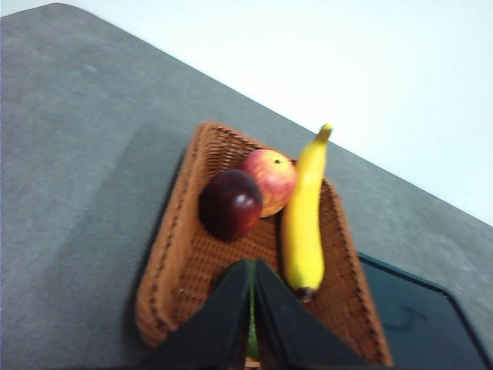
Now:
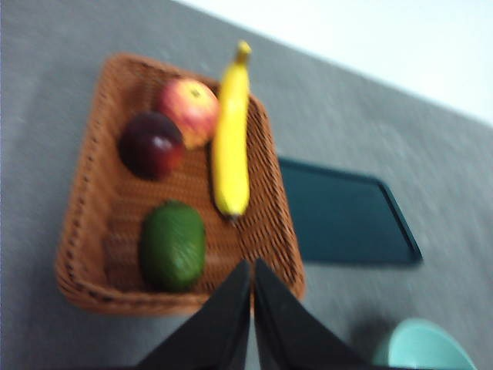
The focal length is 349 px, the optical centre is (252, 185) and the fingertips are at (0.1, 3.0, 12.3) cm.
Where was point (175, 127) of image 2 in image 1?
[256, 188]
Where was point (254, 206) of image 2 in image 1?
[328, 286]
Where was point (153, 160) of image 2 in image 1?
[232, 216]
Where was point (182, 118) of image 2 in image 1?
[262, 182]
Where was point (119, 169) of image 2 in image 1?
[195, 224]
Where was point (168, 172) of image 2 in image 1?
[244, 232]
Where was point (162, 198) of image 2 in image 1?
[229, 260]
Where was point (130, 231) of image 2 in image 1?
[198, 287]
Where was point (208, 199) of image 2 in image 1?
[276, 270]
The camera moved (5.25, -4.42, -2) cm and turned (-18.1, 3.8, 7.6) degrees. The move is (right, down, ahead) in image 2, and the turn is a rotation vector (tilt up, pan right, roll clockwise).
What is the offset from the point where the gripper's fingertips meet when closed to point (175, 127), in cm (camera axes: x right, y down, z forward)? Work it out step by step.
Match in image 1: (256, 188)
Lens distortion: small
Without the rotation = (256, 188) rotated by (18.1, -3.8, -7.6) degrees = (225, 75)
Parallax in y = 75 - 127 = -52 px
Pixels from centre = 75 - 185 = -110 px
Depth = (focal length * move down - pixels from centre * move ahead) / parallax = (349 * (-4.42) - (-110) * (-2)) / (-52) = (-1542.58 - 220) / (-52) = -1762.58 / (-52) = 33.9 cm
Right of the camera = (x - centre x) * depth / focal length = (175 - 252) * 33.9 / 349 = -7.5 cm
Down from the camera = (y - centre y) * depth / focal length = (127 - 185) * 33.9 / 349 = -5.6 cm
From the fingertips = (right, down, depth) - fingertips = (-7.5, -5.6, 33.9) - (0.1, 3.0, 12.3) = (-7.6, -8.6, 21.6) cm
Would closing now pinch that exact spot? no
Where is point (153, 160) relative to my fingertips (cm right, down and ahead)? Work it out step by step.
Match in image 1: (232, 216)
Lens distortion: small
Without the rotation = (232, 216) rotated by (18.1, -3.8, -7.6) degrees = (205, 108)
Parallax in x = 205 - 153 = 52 px
Pixels from centre = 205 - 252 = -47 px
Depth = (focal length * move right - pixels from centre * move ahead) / parallax = (349 * 5.25 - (-47) * (-2)) / 52 = (1832.25 - 94) / 52 = 1738.25 / 52 = 33.4 cm
Right of the camera = (x - centre x) * depth / focal length = (153 - 252) * 33.4 / 349 = -9.5 cm
Down from the camera = (y - centre y) * depth / focal length = (160 - 185) * 33.4 / 349 = -2.4 cm
From the fingertips = (right, down, depth) - fingertips = (-9.5, -2.4, 33.4) - (0.1, 3.0, 12.3) = (-9.6, -5.4, 21.1) cm
Would closing now pinch that exact spot? no
